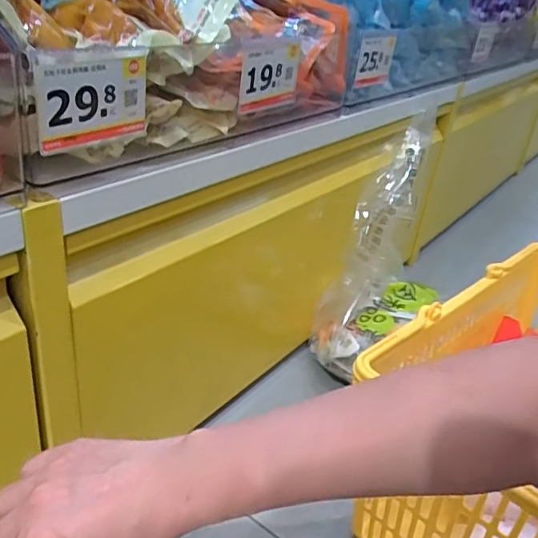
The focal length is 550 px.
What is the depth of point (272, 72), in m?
0.548
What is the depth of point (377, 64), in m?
0.719
